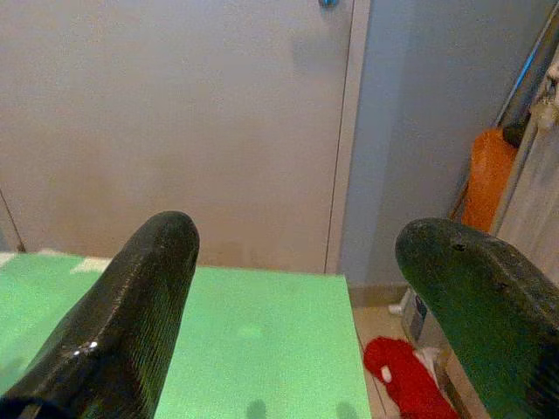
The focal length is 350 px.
**is the spot at pixel (530, 308) more distant from the lens than the spot at pixel (18, 203)**
no

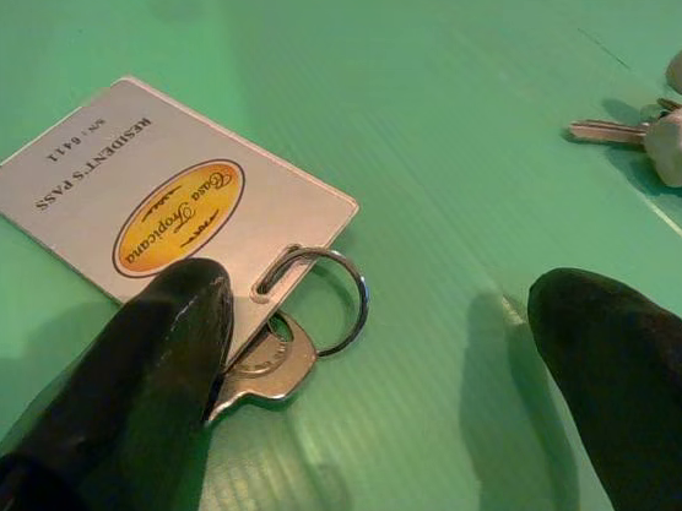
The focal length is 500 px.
**is the spot at pixel (465, 324) more distant from the lens than the spot at pixel (321, 9)**
no

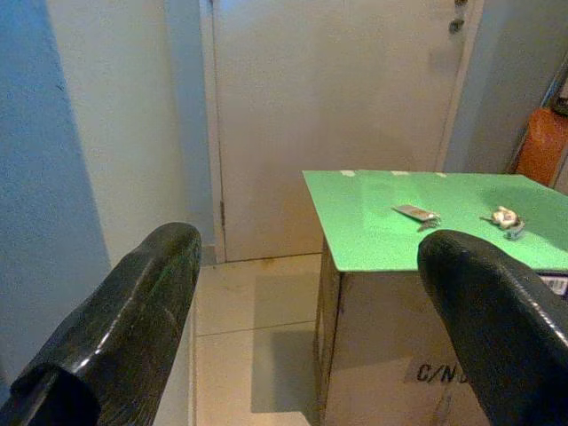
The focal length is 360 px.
**is the spot at pixel (500, 290) more distant from the lens than the spot at pixel (237, 344)**
no

